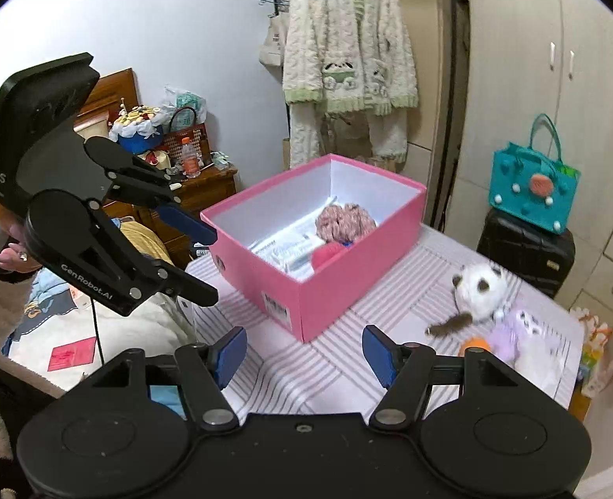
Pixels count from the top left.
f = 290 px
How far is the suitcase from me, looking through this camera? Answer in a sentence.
Along the camera's viewing axis, the suitcase is 0.751 m out.

